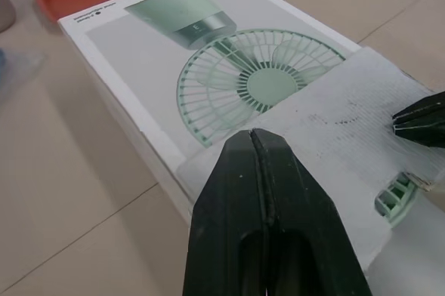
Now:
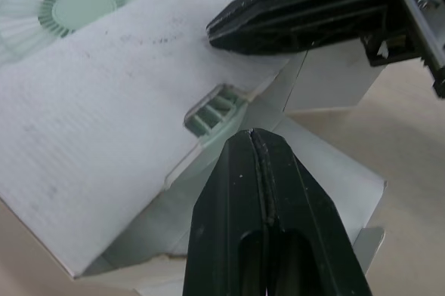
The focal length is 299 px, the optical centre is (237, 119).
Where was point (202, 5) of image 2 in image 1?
[373, 90]
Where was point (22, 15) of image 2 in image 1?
[225, 88]
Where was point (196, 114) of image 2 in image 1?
[379, 196]
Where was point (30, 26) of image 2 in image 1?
[232, 98]
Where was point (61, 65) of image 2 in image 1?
hidden
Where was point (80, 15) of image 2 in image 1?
[270, 91]
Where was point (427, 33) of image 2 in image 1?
out of view
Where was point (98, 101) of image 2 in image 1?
hidden
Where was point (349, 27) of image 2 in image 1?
out of view
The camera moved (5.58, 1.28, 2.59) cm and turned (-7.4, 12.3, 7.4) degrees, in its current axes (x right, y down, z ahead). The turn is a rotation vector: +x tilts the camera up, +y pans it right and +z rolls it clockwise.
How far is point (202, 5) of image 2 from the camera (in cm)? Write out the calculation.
Match in image 1: (373, 90)
Lens distortion: small
With the camera's turn undone = (373, 90) rotated by (7.4, -12.3, -7.4) degrees = (297, 41)
Parallax in x = 297 − 202 = 95 px
Pixels from centre = 297 − 237 = 60 px
Depth = (focal length × move right − pixels from centre × move ahead) / parallax = (299 × 5.58 − 60 × 2.59) / 95 = (1668.42 − 155.4) / 95 = 1513.02 / 95 = 15.9 cm
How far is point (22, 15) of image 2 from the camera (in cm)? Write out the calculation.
Match in image 1: (225, 88)
Lens distortion: small
With the camera's turn undone = (225, 88) rotated by (7.4, -12.3, -7.4) degrees = (151, 53)
Parallax in x = 151 − 22 = 129 px
Pixels from centre = 151 − 237 = -86 px
Depth = (focal length × move right − pixels from centre × move ahead) / parallax = (299 × 5.58 − (-86) × 2.59) / 129 = (1668.42 − (-222.74)) / 129 = 1891.16 / 129 = 14.7 cm
